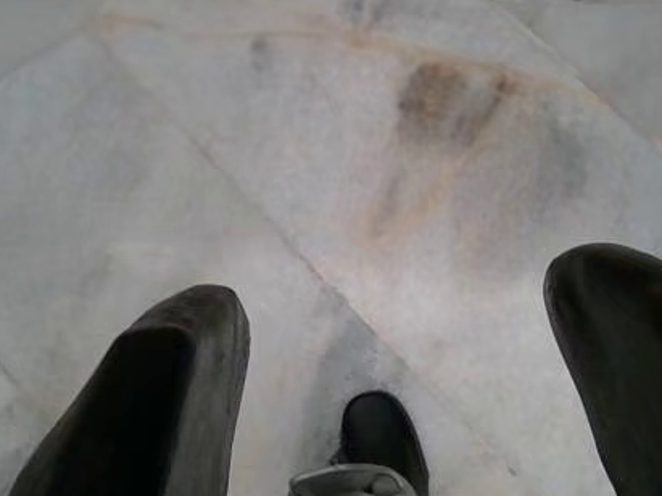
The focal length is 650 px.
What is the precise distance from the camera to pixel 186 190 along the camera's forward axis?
692 millimetres

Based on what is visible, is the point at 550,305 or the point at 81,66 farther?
the point at 81,66

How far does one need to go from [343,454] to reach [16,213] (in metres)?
0.44

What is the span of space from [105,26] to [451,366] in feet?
1.72

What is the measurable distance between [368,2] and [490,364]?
0.39m

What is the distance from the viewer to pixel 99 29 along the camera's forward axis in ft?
2.42

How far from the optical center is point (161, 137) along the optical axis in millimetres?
705

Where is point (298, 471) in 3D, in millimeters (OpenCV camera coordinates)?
(-31, 221, 633)

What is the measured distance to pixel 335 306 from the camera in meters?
0.65

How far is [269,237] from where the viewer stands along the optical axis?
0.67 metres

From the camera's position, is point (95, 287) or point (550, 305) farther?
point (95, 287)

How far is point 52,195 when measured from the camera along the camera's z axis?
2.345ft

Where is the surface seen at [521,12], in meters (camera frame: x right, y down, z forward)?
(0.192, -0.237, 0.676)

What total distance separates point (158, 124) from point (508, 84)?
36.5cm

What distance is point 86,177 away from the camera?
2.334 ft

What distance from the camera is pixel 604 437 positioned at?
0.284 feet

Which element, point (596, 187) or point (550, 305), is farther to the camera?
point (596, 187)

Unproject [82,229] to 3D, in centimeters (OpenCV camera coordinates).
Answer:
(-26.6, -1.9, 70.3)

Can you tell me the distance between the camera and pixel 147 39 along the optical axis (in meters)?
0.73

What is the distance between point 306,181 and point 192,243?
136mm

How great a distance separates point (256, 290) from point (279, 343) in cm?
5.9
